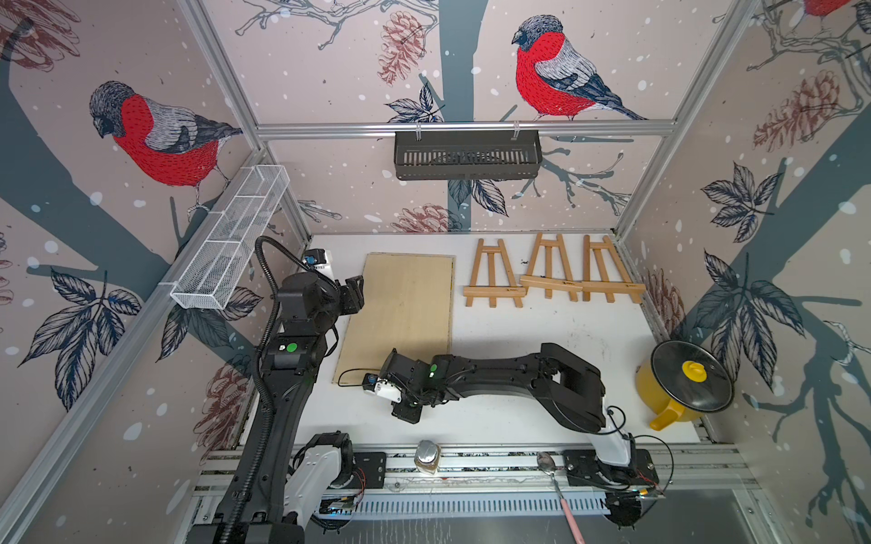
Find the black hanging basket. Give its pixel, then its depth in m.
(417, 158), 0.953 m
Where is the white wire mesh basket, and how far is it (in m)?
(205, 282), 0.707 m
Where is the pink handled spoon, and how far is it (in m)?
(546, 461), 0.769 m
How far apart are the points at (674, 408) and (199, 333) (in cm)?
108.7
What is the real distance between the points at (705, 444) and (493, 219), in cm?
86.8
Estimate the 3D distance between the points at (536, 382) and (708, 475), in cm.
59.8
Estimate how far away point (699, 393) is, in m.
0.78
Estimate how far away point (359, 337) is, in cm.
94.5
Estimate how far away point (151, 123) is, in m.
0.65
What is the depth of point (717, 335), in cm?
80.6
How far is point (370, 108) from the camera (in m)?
0.91
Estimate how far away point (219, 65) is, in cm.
79.6
